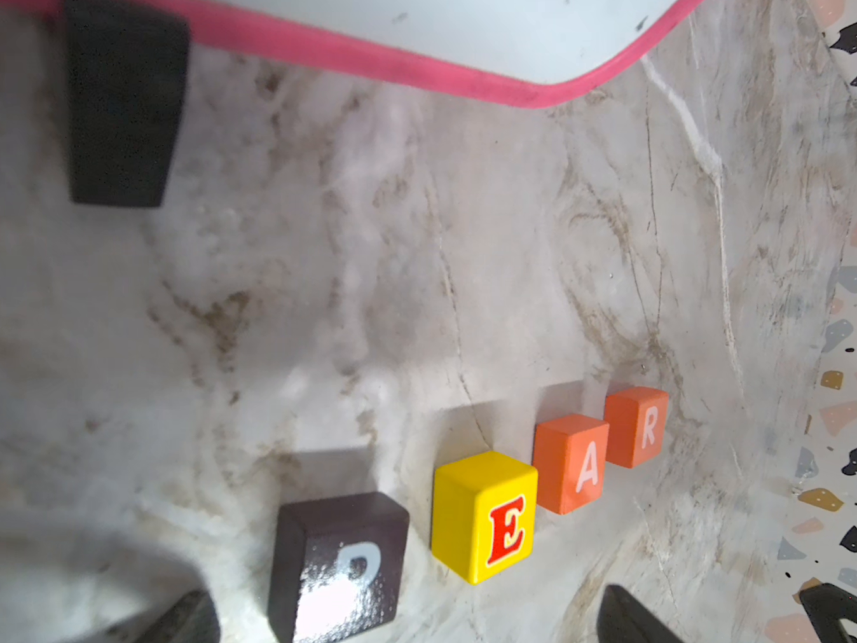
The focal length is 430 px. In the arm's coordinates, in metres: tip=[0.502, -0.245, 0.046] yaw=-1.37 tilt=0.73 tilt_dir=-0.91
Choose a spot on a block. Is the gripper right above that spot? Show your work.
Block: at (339, 550)
Spot straight below the gripper: (372, 580)
Offset right in the picture ≈ -0.009 m
Offset up in the picture ≈ 0.011 m
Picture right, in the arm's axes = (cos(yaw), sin(yaw)) = (cos(-1.37), sin(-1.37)) = (0.199, -0.980)
Picture up, in the arm's axes = (-sin(yaw), cos(yaw)) = (0.980, 0.199)
Move = offset right · picture right + offset up · picture up = -0.009 · (0.199, -0.980) + 0.011 · (0.980, 0.199) = (0.009, 0.011) m
New position = tip + move = (0.502, -0.245) + (0.009, 0.011) = (0.511, -0.234) m
Length of the move = √(0.009² + 0.011²) = 0.014 m
Lined up (within 0.02 m)? 0.014 < 0.02, so yes
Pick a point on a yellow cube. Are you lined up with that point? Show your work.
Yellow cube: at (483, 523)
Spot straight below the gripper: (372, 580)
Offset right in the picture ≈ 0.035 m
Offset up in the picture ≈ 0.004 m
Picture right, in the arm's axes = (cos(yaw), sin(yaw)) = (cos(-1.37), sin(-1.37)) = (0.199, -0.980)
Picture up, in the arm's axes = (-sin(yaw), cos(yaw)) = (0.980, 0.199)
Move = offset right · picture right + offset up · picture up = 0.035 · (0.199, -0.980) + 0.004 · (0.980, 0.199) = (0.011, -0.034) m
New position = tip + move = (0.502, -0.245) + (0.011, -0.034) = (0.513, -0.279) m
Length of the move = √(0.011² + (-0.034)²) = 0.036 m
Lined up (within 0.02 m)? 0.036 ≥ 0.02, so no
